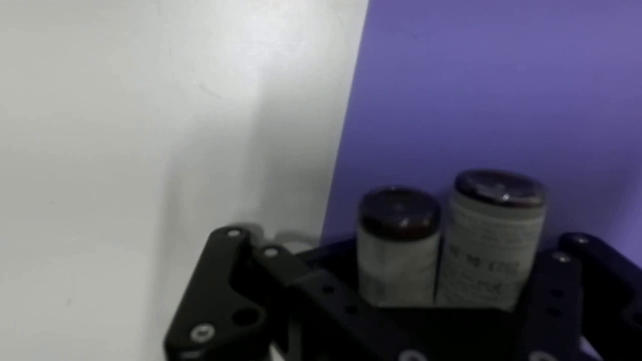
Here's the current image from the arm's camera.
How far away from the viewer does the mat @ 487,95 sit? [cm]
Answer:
It's about 13.2 cm away.
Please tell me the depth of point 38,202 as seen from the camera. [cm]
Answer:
14.1 cm.
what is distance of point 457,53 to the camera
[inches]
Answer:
Maybe 5.1 in.
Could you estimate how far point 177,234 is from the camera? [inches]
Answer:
I'd estimate 5.7 in.
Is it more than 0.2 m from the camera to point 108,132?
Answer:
No.
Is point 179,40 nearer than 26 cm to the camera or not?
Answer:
Yes.
